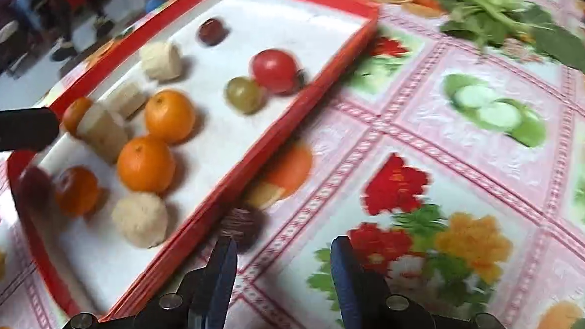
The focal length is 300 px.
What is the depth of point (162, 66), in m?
0.217
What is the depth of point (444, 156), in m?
0.157
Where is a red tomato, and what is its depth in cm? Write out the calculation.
Pixel: (275, 69)
Endpoints: (263, 50), (289, 93)
Apparent size = sqrt((289 - 263)^2 + (93 - 50)^2) = 50 px
Physical size: about 3.3 cm
Depth = focal length * physical size / apparent size = 300 * 3.3 / 50 = 19.8 cm
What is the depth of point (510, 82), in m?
0.179
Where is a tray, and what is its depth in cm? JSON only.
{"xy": [88, 268], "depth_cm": 15.4}
